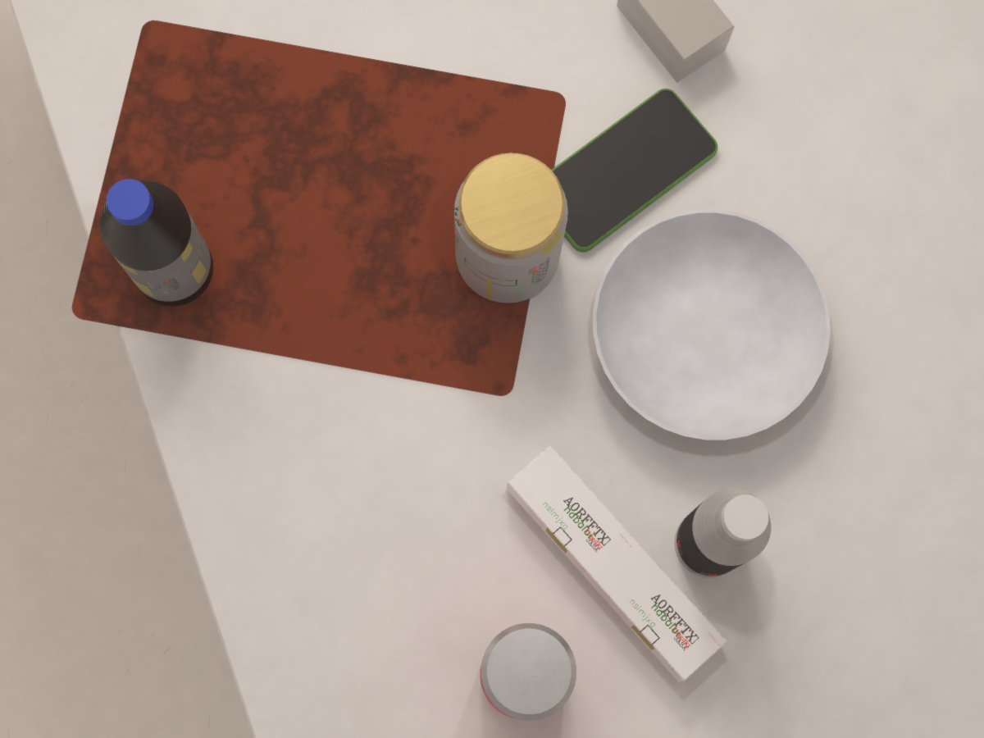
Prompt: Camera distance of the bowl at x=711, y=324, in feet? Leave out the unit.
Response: 4.1

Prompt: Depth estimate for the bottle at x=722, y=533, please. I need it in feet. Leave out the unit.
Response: 3.5

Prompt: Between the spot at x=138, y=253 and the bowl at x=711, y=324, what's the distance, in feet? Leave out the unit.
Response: 1.5

